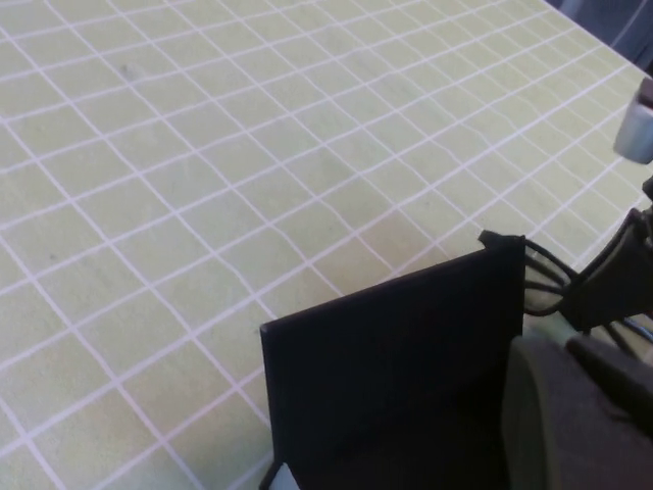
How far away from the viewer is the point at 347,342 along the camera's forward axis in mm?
289

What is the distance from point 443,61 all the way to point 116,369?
458 mm

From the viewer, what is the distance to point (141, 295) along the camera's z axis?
35.8 centimetres

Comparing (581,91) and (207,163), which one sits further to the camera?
(581,91)

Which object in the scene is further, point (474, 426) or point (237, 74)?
point (237, 74)

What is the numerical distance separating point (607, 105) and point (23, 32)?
0.565 m

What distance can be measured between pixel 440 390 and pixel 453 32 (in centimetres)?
46.7

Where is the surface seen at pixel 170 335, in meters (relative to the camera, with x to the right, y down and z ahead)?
(-0.085, 0.043, 0.346)

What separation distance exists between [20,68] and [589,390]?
469mm

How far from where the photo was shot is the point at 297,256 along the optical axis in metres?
0.411

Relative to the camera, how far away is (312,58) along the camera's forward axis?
565 millimetres

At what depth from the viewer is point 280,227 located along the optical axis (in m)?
0.424

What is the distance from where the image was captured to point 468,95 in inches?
23.62

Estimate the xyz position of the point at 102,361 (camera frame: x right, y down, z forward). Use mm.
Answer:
(-115, 54, 325)

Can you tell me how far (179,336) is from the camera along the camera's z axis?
1.138 feet

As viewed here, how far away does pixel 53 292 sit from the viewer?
344 mm

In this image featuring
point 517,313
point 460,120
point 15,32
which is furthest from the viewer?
point 460,120
